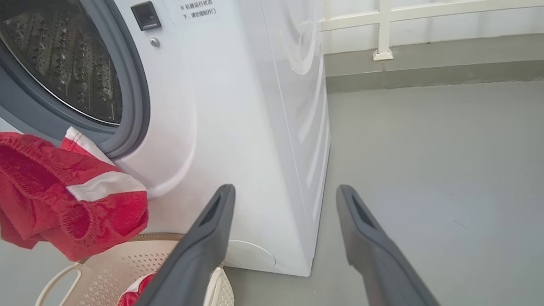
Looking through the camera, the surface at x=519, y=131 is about 60.1cm away.
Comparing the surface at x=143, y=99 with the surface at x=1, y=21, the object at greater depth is the surface at x=1, y=21.
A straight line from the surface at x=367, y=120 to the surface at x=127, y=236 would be 67.3cm long.
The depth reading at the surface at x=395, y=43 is 92.7cm.
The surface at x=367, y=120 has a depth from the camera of 74.7cm.
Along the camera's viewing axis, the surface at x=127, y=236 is 26.8cm out.
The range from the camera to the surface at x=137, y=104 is 28.5cm.
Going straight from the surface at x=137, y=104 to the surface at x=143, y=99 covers 1.0cm.
